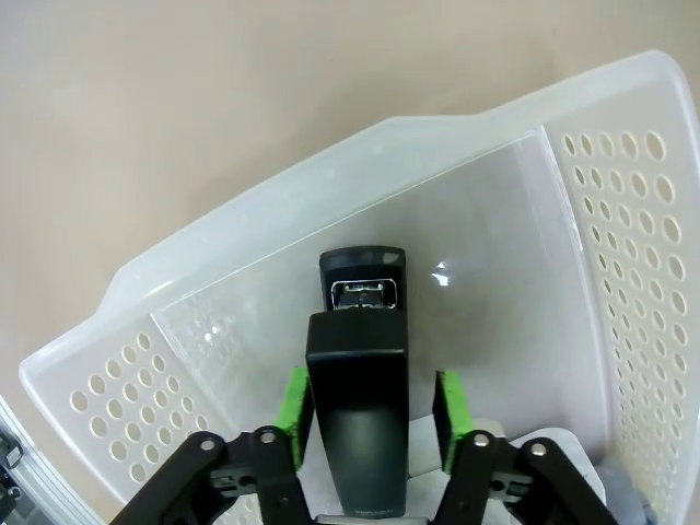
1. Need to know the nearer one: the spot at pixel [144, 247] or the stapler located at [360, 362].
stapler located at [360, 362]
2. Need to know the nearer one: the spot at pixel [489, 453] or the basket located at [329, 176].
spot at pixel [489, 453]
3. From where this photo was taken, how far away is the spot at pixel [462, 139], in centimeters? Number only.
14.2
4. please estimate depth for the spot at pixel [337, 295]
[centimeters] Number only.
13.0
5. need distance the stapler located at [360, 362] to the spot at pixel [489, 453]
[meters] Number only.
0.044
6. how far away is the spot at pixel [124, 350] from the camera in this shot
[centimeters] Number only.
15.0
